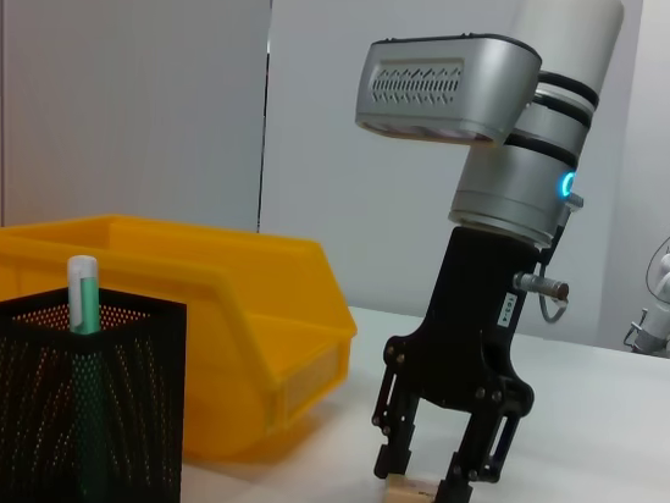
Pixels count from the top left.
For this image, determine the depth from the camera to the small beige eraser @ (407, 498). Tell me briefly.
It's 40.0 centimetres away.
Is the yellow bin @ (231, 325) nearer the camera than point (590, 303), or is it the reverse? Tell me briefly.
the yellow bin @ (231, 325)
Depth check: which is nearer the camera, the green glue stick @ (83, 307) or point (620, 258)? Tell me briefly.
The green glue stick @ (83, 307) is the nearer one.
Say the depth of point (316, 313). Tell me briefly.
About 53.7 centimetres.
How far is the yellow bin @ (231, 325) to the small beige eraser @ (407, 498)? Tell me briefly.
They're about 13.4 centimetres apart.
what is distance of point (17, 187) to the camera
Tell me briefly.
Roughly 54.3 centimetres from the viewpoint.
